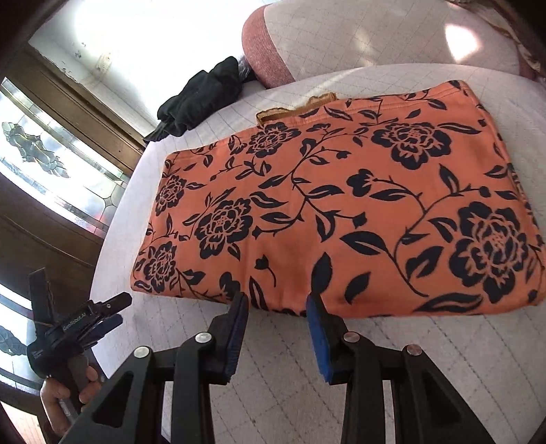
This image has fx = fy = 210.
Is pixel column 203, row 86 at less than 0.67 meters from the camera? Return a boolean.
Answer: True
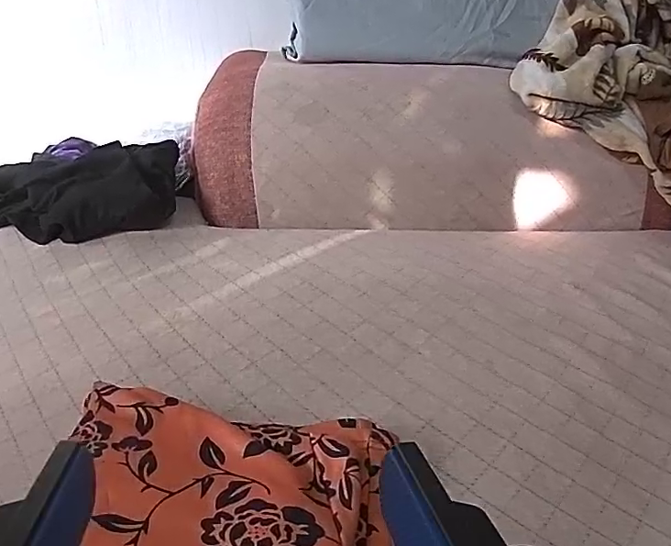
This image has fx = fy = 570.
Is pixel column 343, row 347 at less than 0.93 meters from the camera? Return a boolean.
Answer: True
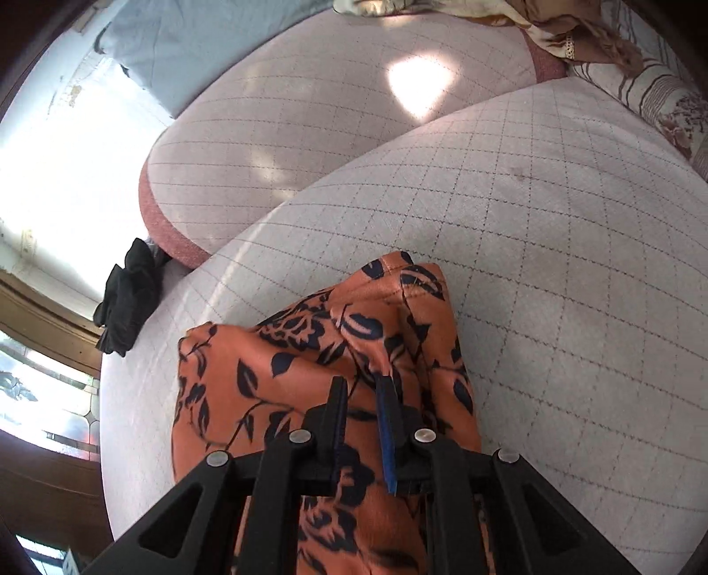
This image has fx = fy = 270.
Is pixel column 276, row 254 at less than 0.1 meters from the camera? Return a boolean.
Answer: False
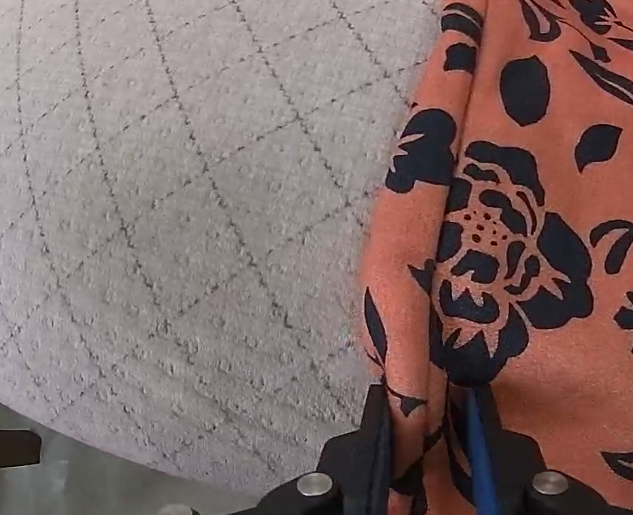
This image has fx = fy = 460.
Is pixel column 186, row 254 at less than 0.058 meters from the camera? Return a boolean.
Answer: False
